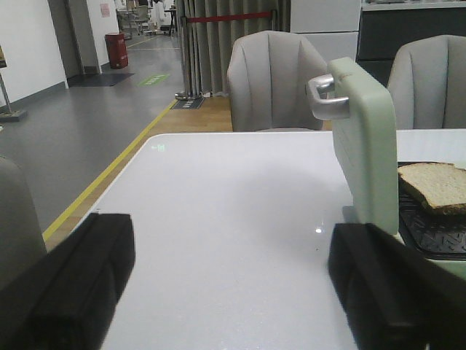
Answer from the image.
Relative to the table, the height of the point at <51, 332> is 27.5 cm.
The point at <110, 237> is 27.7 cm above the table.
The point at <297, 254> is 0.0 cm above the table.
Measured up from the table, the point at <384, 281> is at 27.2 cm.
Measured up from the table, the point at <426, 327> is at 27.1 cm.
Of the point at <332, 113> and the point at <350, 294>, the point at <350, 294> is higher.
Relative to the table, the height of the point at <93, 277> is 27.8 cm.
